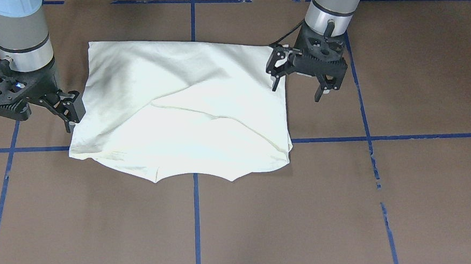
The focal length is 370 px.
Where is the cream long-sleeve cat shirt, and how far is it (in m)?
(156, 111), 0.831 m
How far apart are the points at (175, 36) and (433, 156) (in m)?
0.676
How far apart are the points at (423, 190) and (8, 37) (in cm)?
84.8
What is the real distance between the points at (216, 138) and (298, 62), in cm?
25.4
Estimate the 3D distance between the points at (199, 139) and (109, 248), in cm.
28.5
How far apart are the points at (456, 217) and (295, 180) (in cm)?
34.8
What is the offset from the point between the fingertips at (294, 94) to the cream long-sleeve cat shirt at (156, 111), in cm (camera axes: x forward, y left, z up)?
5.2, 29.9, -3.7
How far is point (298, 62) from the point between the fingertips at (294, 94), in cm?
9.2
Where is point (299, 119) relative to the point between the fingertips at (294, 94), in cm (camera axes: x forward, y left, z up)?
9.4, -2.9, -5.9
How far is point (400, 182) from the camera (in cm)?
81.6
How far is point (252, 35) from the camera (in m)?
0.964
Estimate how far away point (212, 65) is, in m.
0.902
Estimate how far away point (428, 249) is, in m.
0.757
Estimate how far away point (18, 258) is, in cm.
72.4
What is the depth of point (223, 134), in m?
0.836
